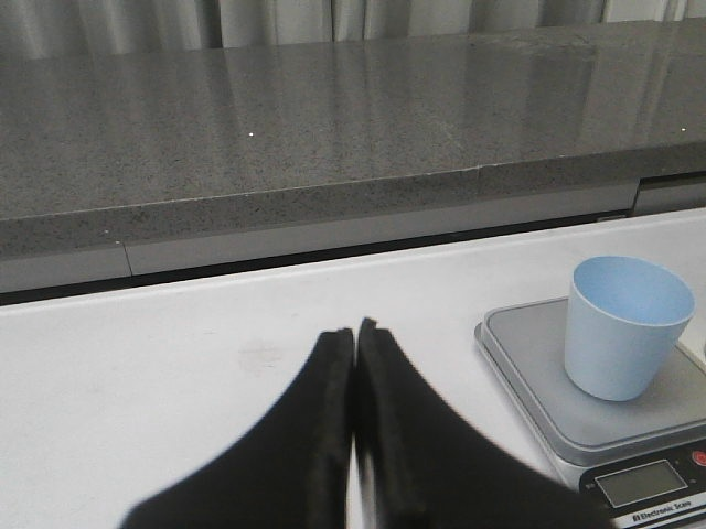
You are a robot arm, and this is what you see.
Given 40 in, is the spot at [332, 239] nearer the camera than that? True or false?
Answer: True
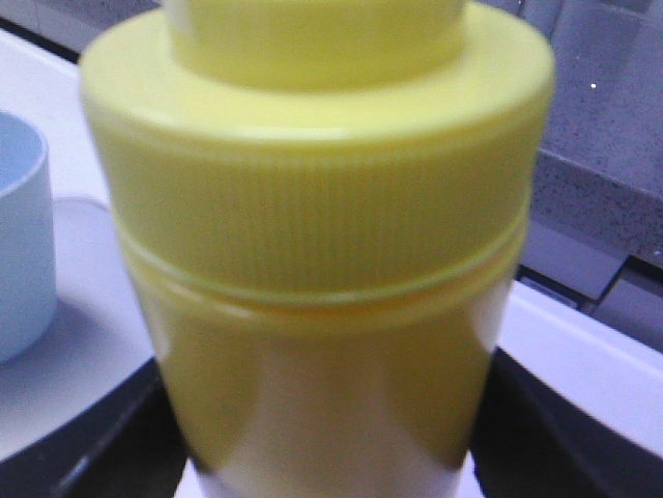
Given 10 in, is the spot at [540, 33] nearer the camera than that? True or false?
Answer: False
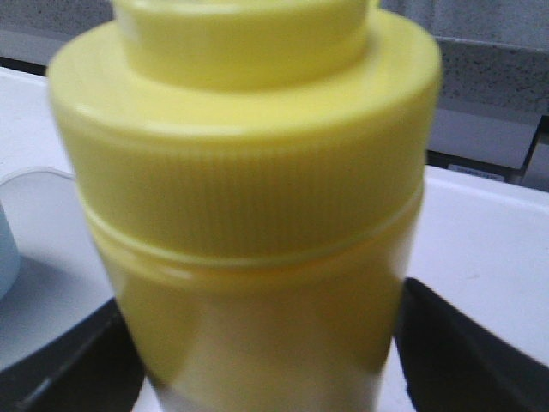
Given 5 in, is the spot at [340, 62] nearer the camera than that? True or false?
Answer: True
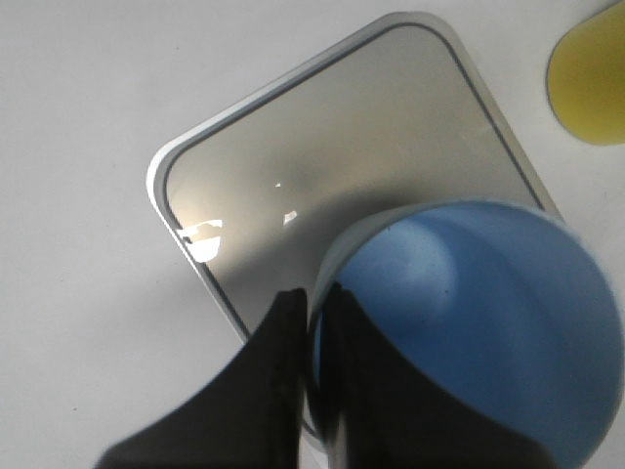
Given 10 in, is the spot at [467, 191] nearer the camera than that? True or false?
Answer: True
